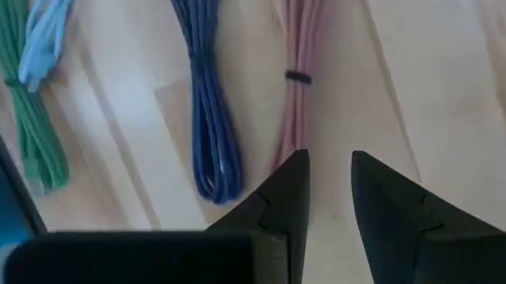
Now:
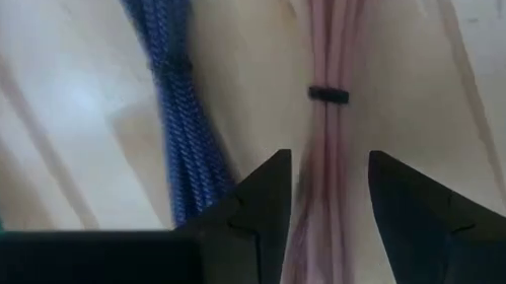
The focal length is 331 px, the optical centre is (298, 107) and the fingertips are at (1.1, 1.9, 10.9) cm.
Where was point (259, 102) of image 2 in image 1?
[255, 83]
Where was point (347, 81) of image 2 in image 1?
[309, 69]
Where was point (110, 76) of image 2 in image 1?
[159, 65]
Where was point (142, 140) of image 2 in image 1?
[177, 110]
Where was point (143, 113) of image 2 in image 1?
[179, 89]
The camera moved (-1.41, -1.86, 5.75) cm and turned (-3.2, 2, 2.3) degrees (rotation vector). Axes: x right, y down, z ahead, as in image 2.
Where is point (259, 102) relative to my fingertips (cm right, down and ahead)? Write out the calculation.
Match in image 1: (255, 83)
Lens distortion: small
With the camera's turn undone = (255, 83) rotated by (3.2, -2, -2.3) degrees = (242, 66)
Disparity in y = 66 − 102 = -36 px
Pixels from centre = 66 − 107 = -41 px
Depth = (focal length × move down − pixels from centre × move ahead) ÷ disparity = (331 × (-1.86) − (-41) × 5.75) ÷ (-36) = (-615.66 − (-235.75)) ÷ (-36) = -379.91 ÷ (-36) = 10.6 cm
Right of the camera = (x − centre x) × depth ÷ focal length = (259 − 298) × 10.6 ÷ 331 = -1.2 cm
Down from the camera = (y − centre y) × depth ÷ focal length = (102 − 107) × 10.6 ÷ 331 = -0.2 cm
From the fingertips = (right, down, depth) − fingertips = (-1.2, -0.2, 10.6) − (1.1, 1.9, 10.9) = (-2.3, -2.1, -0.3) cm
Would closing now pinch that exact spot? no
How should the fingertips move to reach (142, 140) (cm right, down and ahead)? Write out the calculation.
Match in image 1: (177, 110)
Lens distortion: small
With the camera's turn undone = (177, 110) rotated by (3.2, -2, -2.3) degrees = (163, 97)
Disparity in y = 97 − 140 = -43 px
Pixels from centre = 97 − 107 = -10 px
Depth = (focal length × move down − pixels from centre × move ahead) ÷ disparity = (331 × (-1.86) − (-10) × 5.75) ÷ (-43) = (-615.66 − (-57.5)) ÷ (-43) = -558.16 ÷ (-43) = 13.0 cm
Right of the camera = (x − centre x) × depth ÷ focal length = (142 − 298) × 13.0 ÷ 331 = -6.1 cm
Down from the camera = (y − centre y) × depth ÷ focal length = (140 − 107) × 13.0 ÷ 331 = 1.3 cm
From the fingertips = (right, down, depth) − fingertips = (-6.1, 1.3, 13.0) − (1.1, 1.9, 10.9) = (-7.2, -0.6, 2.1) cm
Would closing now pinch that exact spot? no
